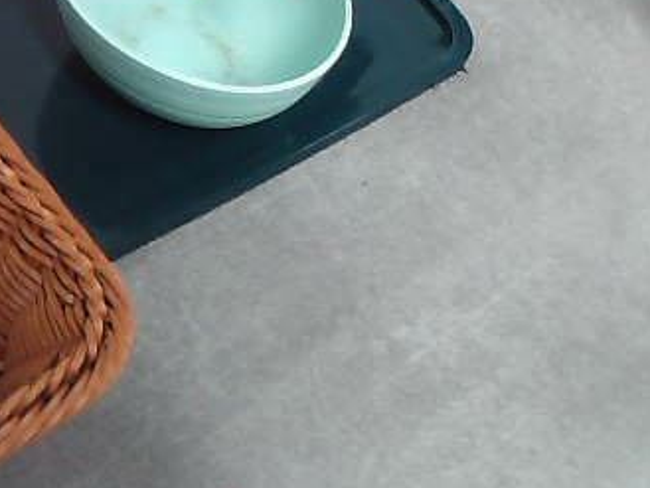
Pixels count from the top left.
How far away from the viewer does the spot at pixel (295,263) sit?
a: 23 centimetres
b: 70 centimetres
c: 13 centimetres
d: 40 centimetres
d
Along the viewing direction, how far away is the spot at pixel (99,400)?
a: 35 centimetres
b: 67 centimetres
a
Estimate how far from the lens the spot at pixel (366,293) is.
a: 84 centimetres
b: 40 centimetres
c: 19 centimetres
b
How far does the spot at pixel (101,356) lie from the point of view of this shot?
a: 16 centimetres
b: 97 centimetres
c: 29 centimetres
d: 53 centimetres
c
I want the one farther from the camera, the spot at pixel (599,475) or the spot at pixel (621,42).
a: the spot at pixel (599,475)
b: the spot at pixel (621,42)
b
What's the z-distance of the spot at pixel (89,218) from the camera?
a: 21 centimetres
b: 69 centimetres
c: 38 centimetres
d: 125 centimetres
c
